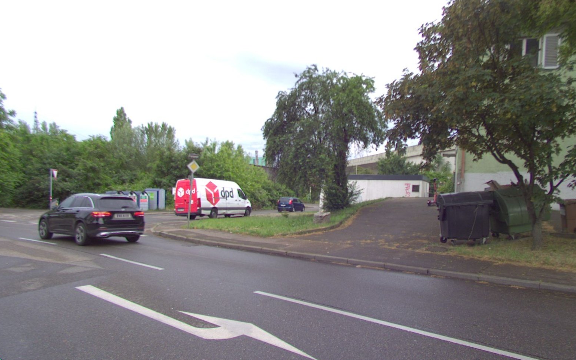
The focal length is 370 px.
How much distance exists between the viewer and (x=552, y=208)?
8.52 m

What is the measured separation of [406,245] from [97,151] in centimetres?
3336

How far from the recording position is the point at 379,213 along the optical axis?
51.9 feet

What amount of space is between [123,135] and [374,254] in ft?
139

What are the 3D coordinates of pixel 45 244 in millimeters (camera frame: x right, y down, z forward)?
(-7876, 2048, 12348)

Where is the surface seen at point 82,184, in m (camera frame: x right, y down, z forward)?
(-19.67, 0.41, 36.51)

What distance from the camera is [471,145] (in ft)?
37.7

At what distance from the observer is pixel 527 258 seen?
7.99m

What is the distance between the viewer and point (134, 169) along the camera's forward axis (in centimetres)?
4366

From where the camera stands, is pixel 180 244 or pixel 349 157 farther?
pixel 349 157

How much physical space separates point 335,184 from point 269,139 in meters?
3.95

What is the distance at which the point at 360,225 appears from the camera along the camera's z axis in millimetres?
14063

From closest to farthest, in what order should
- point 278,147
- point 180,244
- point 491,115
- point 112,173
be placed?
point 491,115 < point 180,244 < point 278,147 < point 112,173

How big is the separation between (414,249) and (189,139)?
41165mm

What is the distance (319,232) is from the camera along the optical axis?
13284 millimetres

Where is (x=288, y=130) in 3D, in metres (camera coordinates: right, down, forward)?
(0.02, -2.32, 18.15)

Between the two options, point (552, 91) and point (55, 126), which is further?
point (55, 126)

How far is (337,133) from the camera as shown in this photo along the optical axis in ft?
53.6

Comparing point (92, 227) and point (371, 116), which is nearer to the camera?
point (92, 227)

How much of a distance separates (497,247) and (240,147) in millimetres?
61819

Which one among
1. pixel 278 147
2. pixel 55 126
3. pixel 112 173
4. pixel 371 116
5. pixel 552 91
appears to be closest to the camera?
pixel 552 91

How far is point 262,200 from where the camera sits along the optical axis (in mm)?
45810

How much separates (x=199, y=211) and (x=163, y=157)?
1796cm
